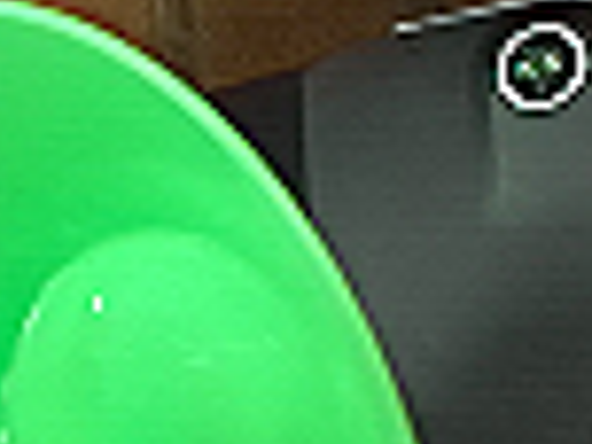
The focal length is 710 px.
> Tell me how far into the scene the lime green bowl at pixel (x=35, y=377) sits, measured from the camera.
7.1 inches
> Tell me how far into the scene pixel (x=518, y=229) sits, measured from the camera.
17.5 inches
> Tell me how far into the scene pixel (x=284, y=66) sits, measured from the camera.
33.4 inches
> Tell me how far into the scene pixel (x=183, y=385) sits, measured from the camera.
6.3 inches
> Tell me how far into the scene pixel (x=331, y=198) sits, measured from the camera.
20.0 inches
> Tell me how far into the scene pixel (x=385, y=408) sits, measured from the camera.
4.5 inches
